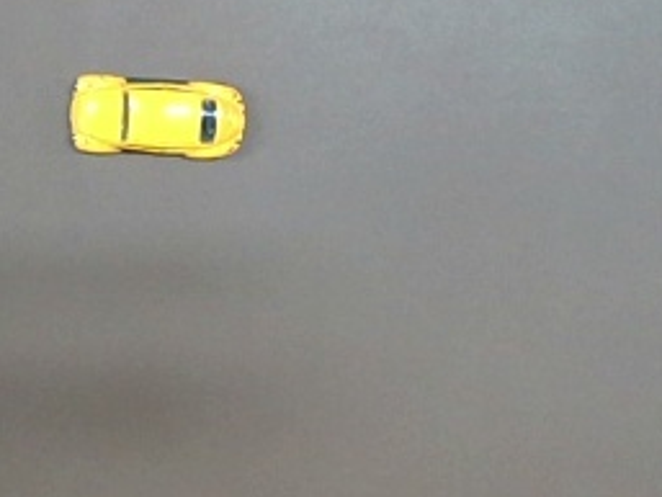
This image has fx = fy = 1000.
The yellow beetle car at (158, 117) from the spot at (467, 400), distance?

about 26.7 centimeters

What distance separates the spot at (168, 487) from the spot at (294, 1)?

about 32.5 centimeters

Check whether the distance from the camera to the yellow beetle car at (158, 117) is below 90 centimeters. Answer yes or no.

yes

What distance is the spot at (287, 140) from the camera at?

about 62.3 centimeters

